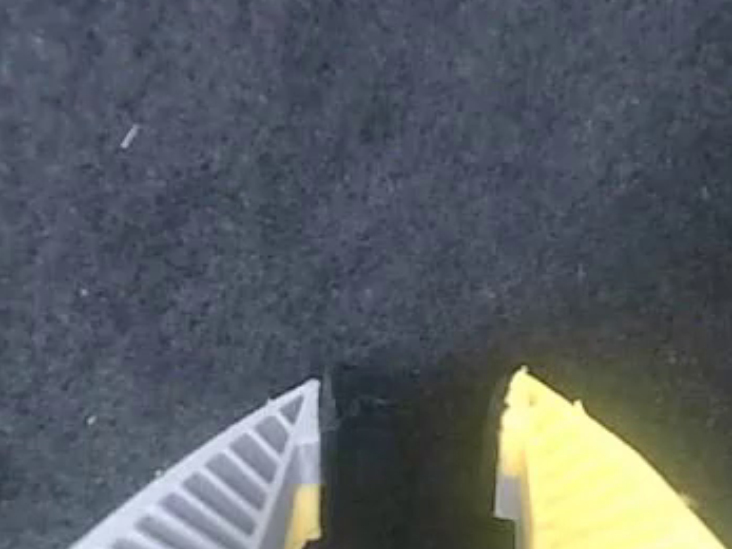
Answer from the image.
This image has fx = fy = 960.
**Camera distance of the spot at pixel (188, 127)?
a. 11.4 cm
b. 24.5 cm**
a

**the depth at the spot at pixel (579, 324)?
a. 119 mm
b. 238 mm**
a

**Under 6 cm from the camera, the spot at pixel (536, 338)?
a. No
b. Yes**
a

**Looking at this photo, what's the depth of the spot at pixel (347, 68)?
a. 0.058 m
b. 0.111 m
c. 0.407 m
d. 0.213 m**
b

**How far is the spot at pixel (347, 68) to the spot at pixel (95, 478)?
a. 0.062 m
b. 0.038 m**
a

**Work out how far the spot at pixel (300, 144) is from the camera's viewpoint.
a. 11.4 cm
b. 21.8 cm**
a

